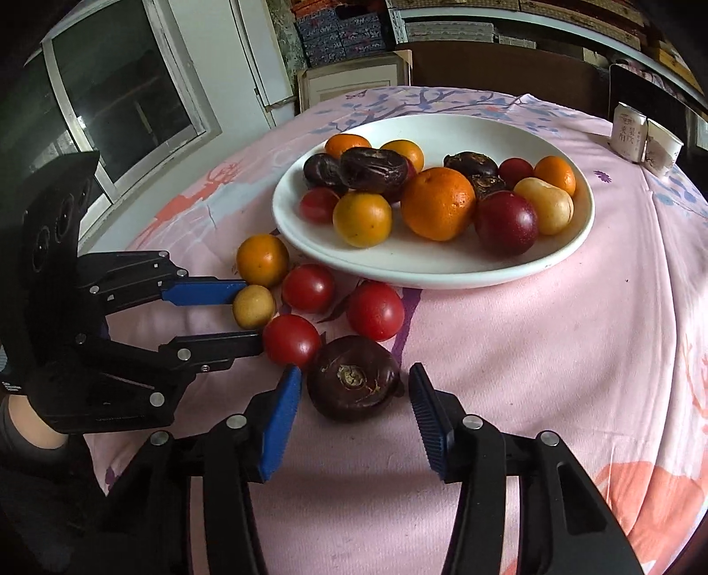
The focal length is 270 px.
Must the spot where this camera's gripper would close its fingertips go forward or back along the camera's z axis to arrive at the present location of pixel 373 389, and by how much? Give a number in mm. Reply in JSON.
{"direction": "back", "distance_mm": 19}

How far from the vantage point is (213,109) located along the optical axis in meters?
0.92

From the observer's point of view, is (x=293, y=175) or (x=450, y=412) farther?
(x=293, y=175)

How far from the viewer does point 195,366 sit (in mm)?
113

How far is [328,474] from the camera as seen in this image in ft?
0.34

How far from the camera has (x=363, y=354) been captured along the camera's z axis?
11.9 centimetres

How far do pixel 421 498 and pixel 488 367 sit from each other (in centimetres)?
6.9

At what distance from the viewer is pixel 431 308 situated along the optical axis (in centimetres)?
14.7

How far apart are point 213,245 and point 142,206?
1.02 metres

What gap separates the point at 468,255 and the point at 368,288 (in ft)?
0.23

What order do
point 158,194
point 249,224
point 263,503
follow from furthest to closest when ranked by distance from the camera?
point 158,194, point 249,224, point 263,503

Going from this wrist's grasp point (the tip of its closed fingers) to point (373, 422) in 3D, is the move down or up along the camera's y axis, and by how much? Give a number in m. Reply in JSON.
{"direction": "down", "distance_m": 0.019}

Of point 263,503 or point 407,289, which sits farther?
point 407,289

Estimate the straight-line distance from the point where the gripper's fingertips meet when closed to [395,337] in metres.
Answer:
0.03

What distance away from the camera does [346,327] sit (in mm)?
152

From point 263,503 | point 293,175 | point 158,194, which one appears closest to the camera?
point 263,503

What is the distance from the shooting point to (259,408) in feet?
0.28

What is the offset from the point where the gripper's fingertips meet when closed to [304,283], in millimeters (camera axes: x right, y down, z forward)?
(-29, -46, 17)

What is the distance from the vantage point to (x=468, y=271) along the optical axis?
0.15 m

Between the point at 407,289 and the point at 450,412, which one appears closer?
the point at 450,412

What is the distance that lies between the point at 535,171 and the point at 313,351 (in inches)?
7.75

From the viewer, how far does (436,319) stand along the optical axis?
0.14 m

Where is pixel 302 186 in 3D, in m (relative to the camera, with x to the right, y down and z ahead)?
(-0.048, -0.103, 0.226)

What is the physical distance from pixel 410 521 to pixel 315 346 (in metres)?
0.09

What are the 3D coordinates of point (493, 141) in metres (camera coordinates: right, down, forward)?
(0.143, -0.167, 0.221)

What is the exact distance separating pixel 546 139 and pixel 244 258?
399mm

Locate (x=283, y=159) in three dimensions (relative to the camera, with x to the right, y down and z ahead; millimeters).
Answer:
(-100, -194, 328)
